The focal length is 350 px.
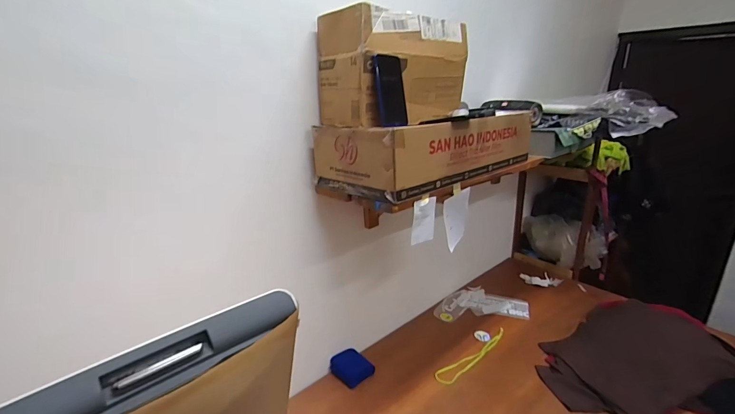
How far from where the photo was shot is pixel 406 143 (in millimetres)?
712

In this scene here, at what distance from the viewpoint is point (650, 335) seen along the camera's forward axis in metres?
1.13

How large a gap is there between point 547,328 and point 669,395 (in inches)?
14.57

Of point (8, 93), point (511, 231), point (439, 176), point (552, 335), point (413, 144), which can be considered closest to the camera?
point (8, 93)

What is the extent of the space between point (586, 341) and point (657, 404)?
0.785 ft

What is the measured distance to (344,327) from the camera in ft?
3.98

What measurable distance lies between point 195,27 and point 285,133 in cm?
28.1

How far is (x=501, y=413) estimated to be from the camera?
100.7 cm

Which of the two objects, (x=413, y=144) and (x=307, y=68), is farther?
(x=307, y=68)

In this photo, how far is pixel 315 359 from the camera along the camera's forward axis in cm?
112.1

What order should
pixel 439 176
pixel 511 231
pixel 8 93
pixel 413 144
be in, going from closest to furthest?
1. pixel 8 93
2. pixel 413 144
3. pixel 439 176
4. pixel 511 231

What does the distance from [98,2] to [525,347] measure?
1.48 meters

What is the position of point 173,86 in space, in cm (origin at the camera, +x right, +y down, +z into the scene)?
(-38.1, -23.7, 68.2)

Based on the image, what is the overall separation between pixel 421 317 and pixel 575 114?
0.94m

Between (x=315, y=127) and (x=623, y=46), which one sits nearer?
(x=315, y=127)

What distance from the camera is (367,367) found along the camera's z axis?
1.12 meters

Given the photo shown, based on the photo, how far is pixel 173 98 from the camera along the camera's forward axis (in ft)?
2.25

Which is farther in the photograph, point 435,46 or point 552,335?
point 552,335

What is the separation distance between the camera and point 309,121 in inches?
35.75

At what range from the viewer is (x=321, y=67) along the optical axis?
0.86 metres

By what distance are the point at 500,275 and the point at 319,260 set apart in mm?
1001

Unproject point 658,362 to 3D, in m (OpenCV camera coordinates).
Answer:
(0.896, 0.480, 1.070)

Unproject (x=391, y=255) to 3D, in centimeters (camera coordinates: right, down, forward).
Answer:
(9.6, 19.1, 135.8)
